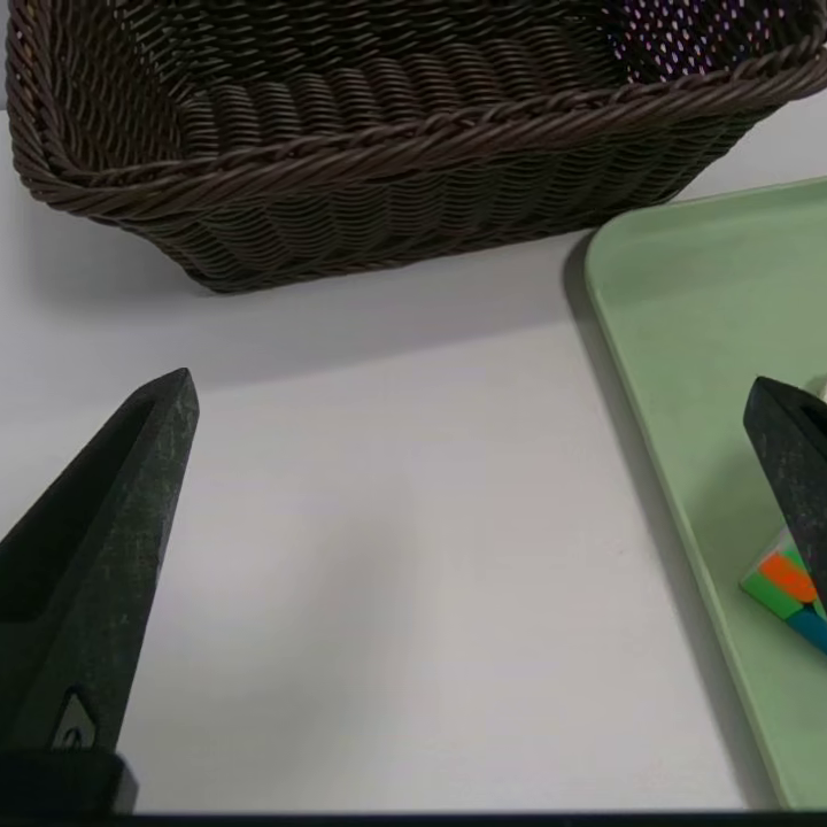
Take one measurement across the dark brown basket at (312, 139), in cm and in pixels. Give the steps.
True size ≈ 26.6 cm
Edge pixels: (13, 145), (731, 145)
Size in the image = 731 − 13 = 718 px
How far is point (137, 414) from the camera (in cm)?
10.8
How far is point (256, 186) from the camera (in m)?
0.24
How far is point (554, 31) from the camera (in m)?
0.40
